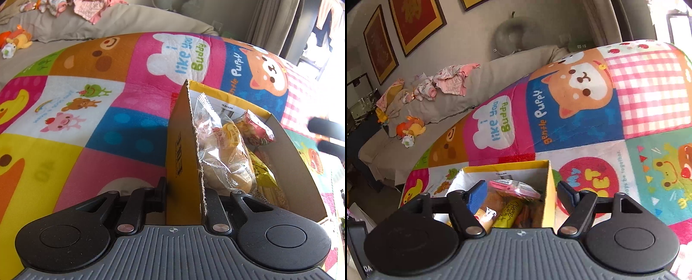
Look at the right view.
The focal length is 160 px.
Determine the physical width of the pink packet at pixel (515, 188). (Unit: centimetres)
2.3
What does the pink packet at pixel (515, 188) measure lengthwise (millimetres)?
75
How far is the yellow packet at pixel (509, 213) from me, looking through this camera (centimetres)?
21.5
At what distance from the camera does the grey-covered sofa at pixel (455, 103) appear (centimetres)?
115.5
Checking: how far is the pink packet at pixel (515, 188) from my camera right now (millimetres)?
214
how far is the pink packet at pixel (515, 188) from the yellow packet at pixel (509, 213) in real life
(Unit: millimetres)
39
